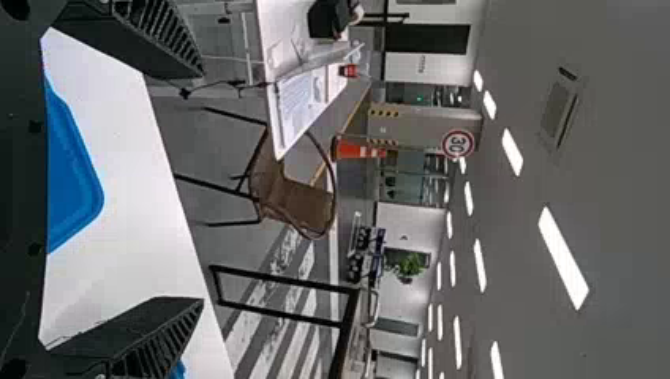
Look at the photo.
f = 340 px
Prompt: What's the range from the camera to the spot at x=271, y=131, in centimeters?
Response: 112.0

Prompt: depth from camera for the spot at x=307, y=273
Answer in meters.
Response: 4.490

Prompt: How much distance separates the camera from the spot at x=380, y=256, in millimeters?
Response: 8660

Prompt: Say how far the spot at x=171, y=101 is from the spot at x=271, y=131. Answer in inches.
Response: 33.6

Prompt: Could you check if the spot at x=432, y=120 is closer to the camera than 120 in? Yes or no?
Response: no

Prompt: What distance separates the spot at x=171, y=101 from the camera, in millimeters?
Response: 1679

